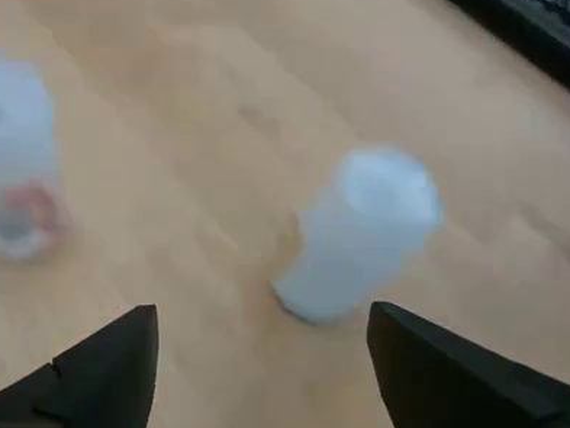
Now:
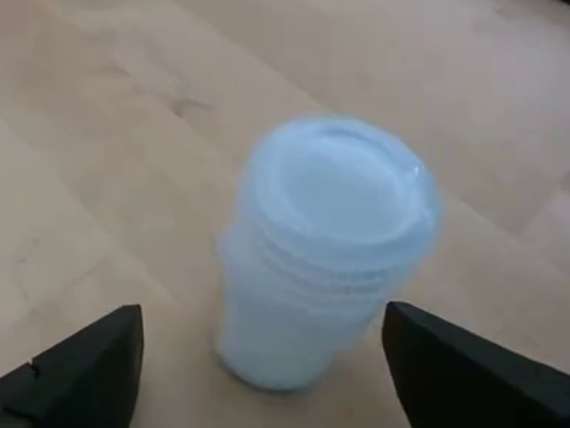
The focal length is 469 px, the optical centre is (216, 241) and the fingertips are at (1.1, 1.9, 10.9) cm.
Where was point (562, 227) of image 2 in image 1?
[514, 241]
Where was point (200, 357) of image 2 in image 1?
[261, 291]
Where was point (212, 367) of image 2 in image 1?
[269, 300]
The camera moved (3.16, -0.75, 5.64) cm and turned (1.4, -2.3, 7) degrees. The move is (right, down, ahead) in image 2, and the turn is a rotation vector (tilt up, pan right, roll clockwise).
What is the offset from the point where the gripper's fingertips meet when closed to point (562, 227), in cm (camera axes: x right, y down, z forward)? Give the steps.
In image 1: (514, 241)
Lens distortion: small
Without the rotation = (514, 241) rotated by (-1.4, 2.3, -7) degrees = (539, 214)
Shift in x = 539 - 562 = -23 px
Pixels from centre = 539 - 216 = 323 px
Depth = (focal length * move right - pixels from centre * move ahead) / shift = (469 * 3.16 - 323 * 5.64) / (-23) = (1482.04 - 1821.72) / (-23) = -339.68 / (-23) = 14.8 cm
Right of the camera = (x - centre x) * depth / focal length = (562 - 216) * 14.8 / 469 = 10.9 cm
Down from the camera = (y - centre y) * depth / focal length = (227 - 241) * 14.8 / 469 = -0.4 cm
Offset = (right, down, depth) - fingertips = (10.9, -0.4, 14.8) - (1.1, 1.9, 10.9) = (9.8, -2.3, 3.9) cm
Between the fingers? no
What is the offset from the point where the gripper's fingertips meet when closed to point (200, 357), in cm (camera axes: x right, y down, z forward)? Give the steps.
In image 1: (261, 291)
Lens distortion: small
Without the rotation = (261, 291) rotated by (-1.4, 2.3, -7) degrees = (287, 296)
Shift in x = 287 - 200 = 87 px
Pixels from centre = 287 - 216 = 71 px
Depth = (focal length * move right - pixels from centre * move ahead) / shift = (469 * 3.16 - 71 * 5.64) / 87 = (1482.04 - 400.44) / 87 = 1081.6 / 87 = 12.4 cm
Right of the camera = (x - centre x) * depth / focal length = (200 - 216) * 12.4 / 469 = -0.4 cm
Down from the camera = (y - centre y) * depth / focal length = (357 - 241) * 12.4 / 469 = 3.1 cm
Offset = (right, down, depth) - fingertips = (-0.4, 3.1, 12.4) - (1.1, 1.9, 10.9) = (-1.5, 1.2, 1.5) cm
Between the fingers? maybe
